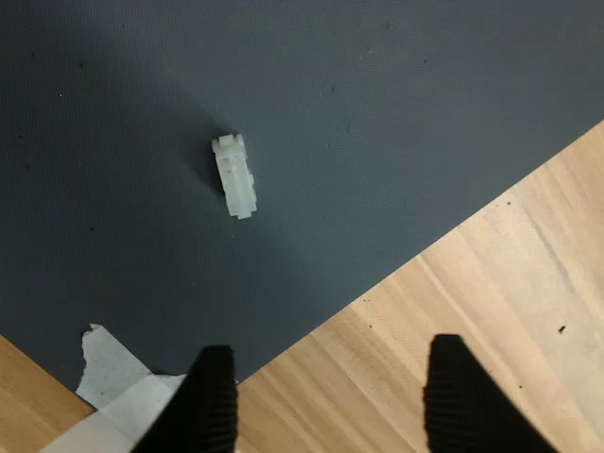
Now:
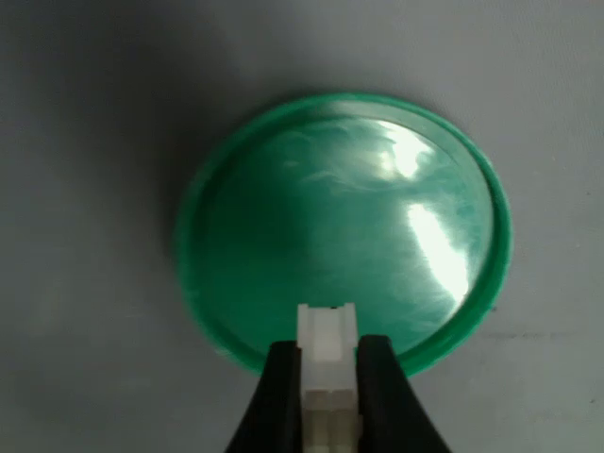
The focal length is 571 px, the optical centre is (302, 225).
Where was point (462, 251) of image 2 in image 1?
out of view
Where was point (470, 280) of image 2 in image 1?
out of view
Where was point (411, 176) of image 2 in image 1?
out of view
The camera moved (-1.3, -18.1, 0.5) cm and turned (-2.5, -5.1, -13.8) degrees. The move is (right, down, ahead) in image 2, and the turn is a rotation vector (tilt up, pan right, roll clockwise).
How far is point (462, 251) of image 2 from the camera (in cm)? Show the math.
Same point in image 1: out of view, so can't triangulate
Depth ≈ 14.6 cm
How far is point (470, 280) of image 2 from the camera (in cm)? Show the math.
Same point in image 1: out of view, so can't triangulate
Depth ≈ 15.0 cm
